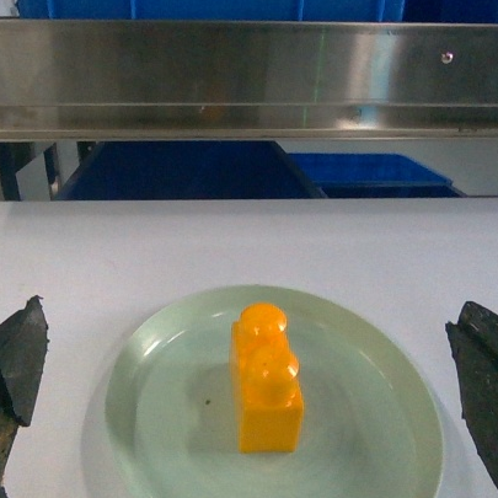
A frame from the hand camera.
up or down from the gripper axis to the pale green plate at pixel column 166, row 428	down
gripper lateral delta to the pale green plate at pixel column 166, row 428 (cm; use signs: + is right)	-3
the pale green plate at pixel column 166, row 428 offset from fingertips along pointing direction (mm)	102
